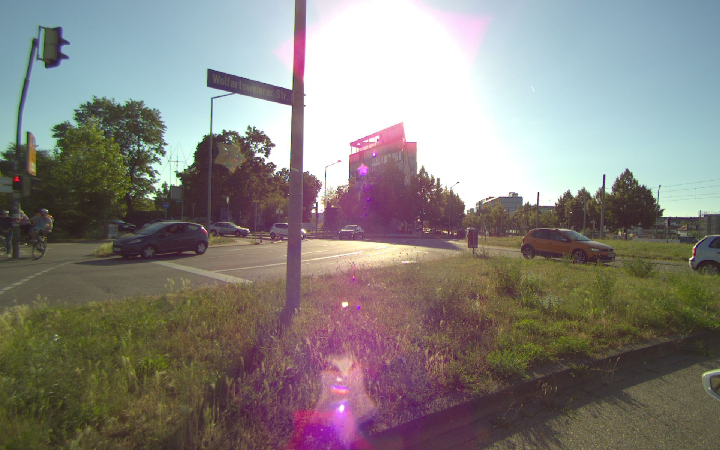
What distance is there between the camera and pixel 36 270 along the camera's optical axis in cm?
907

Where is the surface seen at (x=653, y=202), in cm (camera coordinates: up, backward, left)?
(510, -7699, -6071)

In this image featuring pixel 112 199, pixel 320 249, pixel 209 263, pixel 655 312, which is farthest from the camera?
pixel 112 199

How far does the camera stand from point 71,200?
21575 millimetres

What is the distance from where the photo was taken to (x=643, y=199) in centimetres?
7499

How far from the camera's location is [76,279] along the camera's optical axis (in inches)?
309

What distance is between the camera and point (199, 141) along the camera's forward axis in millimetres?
57375

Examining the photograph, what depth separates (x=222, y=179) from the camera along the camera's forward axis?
5488cm

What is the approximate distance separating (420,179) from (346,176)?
17.0 meters

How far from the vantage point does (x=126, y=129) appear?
6333cm

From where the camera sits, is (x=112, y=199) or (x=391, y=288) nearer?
(x=391, y=288)

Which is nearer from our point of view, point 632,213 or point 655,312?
point 655,312

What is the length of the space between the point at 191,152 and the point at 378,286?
60.7m

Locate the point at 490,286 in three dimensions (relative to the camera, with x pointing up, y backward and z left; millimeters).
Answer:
(-1038, -6743, -2338)

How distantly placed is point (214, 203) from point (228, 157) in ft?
22.6

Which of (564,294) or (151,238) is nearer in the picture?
(564,294)

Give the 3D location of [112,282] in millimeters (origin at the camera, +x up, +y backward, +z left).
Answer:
(-1070, -7526, 5097)

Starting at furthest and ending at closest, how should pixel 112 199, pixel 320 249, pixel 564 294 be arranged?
pixel 112 199 > pixel 320 249 > pixel 564 294

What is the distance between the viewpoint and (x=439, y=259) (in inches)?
443

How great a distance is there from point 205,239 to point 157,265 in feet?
22.8

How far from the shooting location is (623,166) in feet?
261

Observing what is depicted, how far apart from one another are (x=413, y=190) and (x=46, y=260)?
58564 mm

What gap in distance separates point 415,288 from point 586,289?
2954 mm
